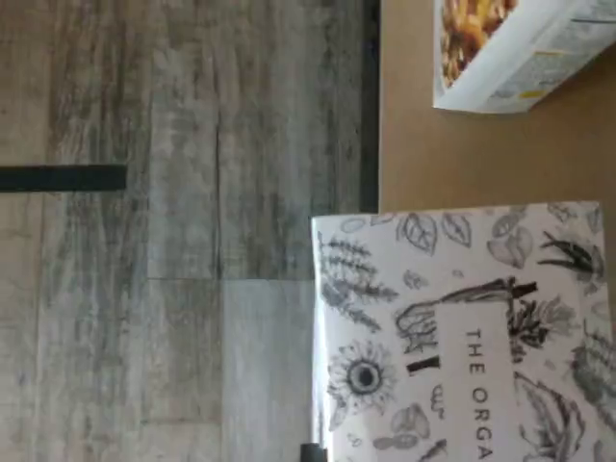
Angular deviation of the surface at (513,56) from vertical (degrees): 1
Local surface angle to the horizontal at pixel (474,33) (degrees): 90
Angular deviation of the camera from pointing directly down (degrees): 8
